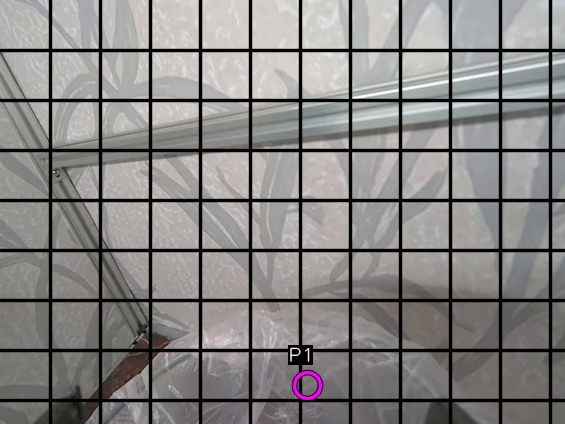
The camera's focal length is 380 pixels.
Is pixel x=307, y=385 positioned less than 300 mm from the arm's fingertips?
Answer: yes
